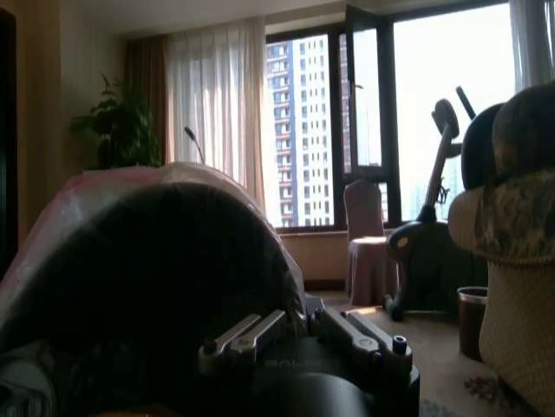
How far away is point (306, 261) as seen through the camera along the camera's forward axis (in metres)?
3.115

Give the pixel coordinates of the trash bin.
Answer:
(148, 261)

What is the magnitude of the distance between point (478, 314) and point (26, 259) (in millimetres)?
1728

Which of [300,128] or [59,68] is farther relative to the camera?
[300,128]

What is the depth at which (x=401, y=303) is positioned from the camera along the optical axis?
2.123 meters

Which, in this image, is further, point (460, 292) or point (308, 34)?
point (308, 34)

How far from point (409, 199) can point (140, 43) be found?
11.102 ft

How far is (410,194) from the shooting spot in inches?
121.24

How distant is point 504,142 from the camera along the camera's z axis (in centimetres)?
108.9

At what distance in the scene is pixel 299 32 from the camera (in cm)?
331.9

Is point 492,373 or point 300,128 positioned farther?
point 300,128

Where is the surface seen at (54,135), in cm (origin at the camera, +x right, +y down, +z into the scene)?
(-201.4, -52.5, 249.2)

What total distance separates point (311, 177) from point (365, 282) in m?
1.189

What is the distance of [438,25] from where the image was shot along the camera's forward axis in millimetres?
3064

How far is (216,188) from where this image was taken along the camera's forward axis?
225mm

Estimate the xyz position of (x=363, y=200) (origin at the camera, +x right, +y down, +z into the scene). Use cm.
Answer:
(88.2, -11.2, 296.9)

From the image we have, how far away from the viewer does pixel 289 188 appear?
3.315 metres

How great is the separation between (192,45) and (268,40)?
91.3 cm
